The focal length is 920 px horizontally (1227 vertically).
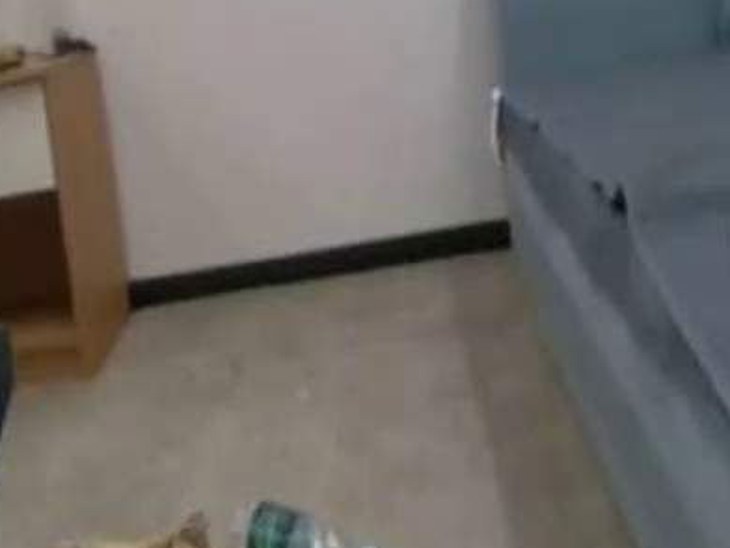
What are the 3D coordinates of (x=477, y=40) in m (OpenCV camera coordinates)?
(0.224, -0.353, 1.820)

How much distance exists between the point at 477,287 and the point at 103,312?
2.305 feet

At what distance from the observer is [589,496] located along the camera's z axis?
1098 mm

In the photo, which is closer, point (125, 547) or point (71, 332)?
point (125, 547)

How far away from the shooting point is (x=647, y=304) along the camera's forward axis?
705 mm

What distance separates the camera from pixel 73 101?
1.655 metres

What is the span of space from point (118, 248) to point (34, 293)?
0.609 feet

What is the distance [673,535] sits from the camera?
0.723 m

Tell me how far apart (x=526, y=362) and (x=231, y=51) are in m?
0.782

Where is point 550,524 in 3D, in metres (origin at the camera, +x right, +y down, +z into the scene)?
(0.205, 0.206, 1.060)

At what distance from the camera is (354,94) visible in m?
1.842

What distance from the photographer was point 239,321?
1765 mm

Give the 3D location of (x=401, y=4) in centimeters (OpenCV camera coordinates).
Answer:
(7.2, -40.5, 180.7)

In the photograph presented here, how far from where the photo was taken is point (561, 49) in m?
1.659

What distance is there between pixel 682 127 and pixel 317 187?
3.150 ft

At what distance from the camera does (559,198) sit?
1039 millimetres

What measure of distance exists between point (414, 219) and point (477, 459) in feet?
2.404

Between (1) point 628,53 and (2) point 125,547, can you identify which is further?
(1) point 628,53

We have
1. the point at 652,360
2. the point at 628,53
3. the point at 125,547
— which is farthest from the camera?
the point at 628,53

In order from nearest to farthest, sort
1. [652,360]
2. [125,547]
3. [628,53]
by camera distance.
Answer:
1. [652,360]
2. [125,547]
3. [628,53]

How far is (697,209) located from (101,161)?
128.2 cm

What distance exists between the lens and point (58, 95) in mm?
1580

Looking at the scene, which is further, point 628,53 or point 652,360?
point 628,53
